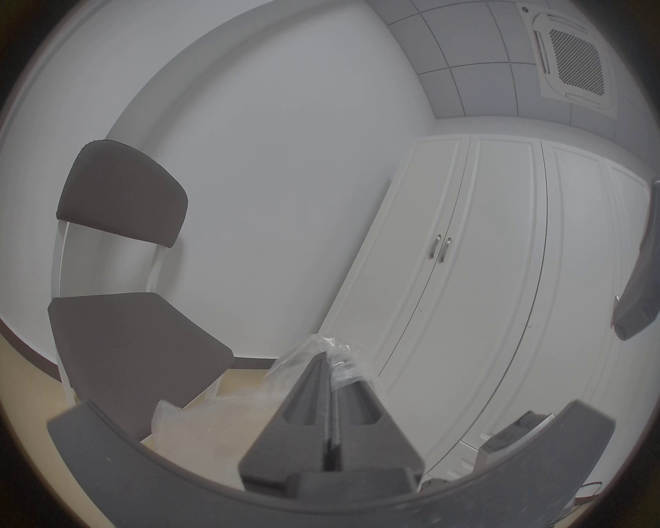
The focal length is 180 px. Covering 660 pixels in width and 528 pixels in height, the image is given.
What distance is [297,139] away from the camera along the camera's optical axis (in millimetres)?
744

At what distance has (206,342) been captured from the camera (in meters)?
0.389

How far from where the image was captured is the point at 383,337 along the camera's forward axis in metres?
0.691

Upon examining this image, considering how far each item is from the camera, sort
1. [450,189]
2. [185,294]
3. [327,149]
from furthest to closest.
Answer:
[327,149] → [450,189] → [185,294]

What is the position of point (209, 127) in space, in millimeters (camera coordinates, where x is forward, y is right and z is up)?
(498, -469, 536)

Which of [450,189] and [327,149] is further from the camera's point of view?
[327,149]

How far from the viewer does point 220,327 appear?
76.5 cm

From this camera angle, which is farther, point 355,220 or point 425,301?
point 355,220

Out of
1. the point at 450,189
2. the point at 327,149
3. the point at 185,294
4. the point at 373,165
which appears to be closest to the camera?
the point at 185,294

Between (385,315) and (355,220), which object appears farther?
(355,220)

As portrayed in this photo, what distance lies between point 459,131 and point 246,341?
8.465 ft

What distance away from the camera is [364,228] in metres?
1.209

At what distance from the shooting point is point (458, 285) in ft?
1.870

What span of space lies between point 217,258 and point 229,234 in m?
0.118

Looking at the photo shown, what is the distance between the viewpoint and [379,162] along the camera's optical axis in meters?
1.125

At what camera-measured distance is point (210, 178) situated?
57.5 centimetres

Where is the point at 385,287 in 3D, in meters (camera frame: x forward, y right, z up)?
(0.769, 0.250, -0.102)

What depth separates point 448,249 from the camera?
63.8 cm

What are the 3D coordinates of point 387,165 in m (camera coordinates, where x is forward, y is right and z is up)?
(1.182, 0.430, 0.735)

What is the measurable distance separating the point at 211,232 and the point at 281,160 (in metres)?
0.446

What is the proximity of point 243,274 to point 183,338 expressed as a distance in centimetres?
45.7

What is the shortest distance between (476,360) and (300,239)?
92.7 cm

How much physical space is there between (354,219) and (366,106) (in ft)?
2.591
